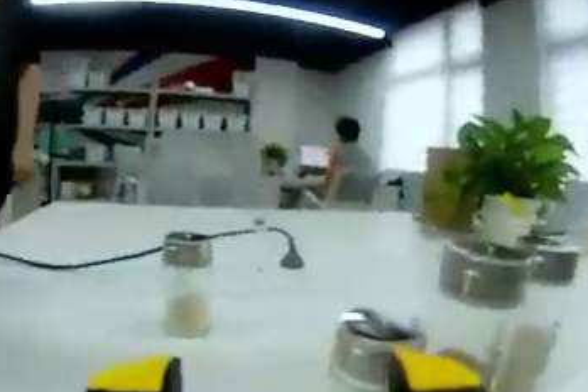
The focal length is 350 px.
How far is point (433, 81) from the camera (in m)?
3.38
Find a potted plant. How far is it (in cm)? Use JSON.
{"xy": [516, 169], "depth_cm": 77.4}
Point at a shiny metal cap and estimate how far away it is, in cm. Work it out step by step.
Position in the image: (188, 250)
Edge pixels: (163, 250), (212, 250)
Apparent size = 212 - 163 = 49 px
Actual size ~ 4.2 cm
Distance from the camera = focal length * actual size / apparent size = 350 * 4.2 / 49 = 30.0 cm
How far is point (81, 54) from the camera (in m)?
4.37
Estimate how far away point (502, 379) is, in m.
0.20
